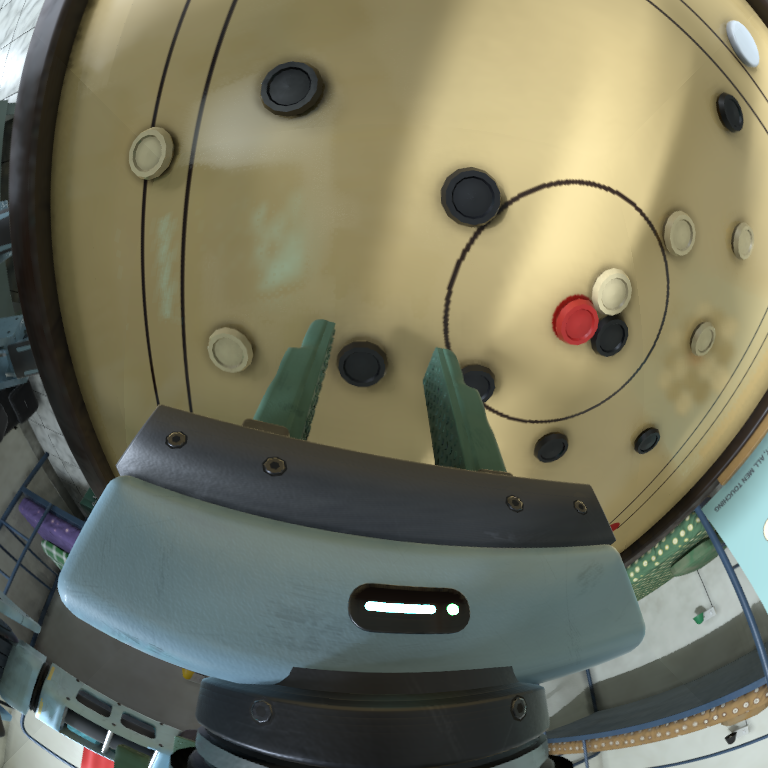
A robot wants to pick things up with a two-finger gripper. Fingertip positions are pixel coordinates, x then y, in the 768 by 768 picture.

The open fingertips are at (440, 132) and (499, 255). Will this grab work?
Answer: Yes

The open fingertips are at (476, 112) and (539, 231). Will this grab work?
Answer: No

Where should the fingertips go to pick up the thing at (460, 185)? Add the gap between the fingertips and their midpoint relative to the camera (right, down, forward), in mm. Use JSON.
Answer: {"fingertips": [[459, 245], [476, 147]], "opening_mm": 53, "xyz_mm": [42, -93, 142]}

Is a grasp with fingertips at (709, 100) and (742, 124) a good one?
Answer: Yes

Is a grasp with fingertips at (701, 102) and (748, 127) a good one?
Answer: Yes

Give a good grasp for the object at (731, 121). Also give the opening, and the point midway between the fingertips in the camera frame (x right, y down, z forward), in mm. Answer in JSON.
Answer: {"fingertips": [[717, 78], [734, 146]], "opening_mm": 53, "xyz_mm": [237, -188, 77]}

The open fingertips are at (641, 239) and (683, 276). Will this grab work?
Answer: No

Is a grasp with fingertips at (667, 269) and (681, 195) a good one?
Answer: Yes

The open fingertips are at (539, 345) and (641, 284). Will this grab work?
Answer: Yes

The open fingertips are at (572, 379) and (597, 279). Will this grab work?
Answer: No

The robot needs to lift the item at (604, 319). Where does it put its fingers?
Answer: [[559, 357], [630, 257]]

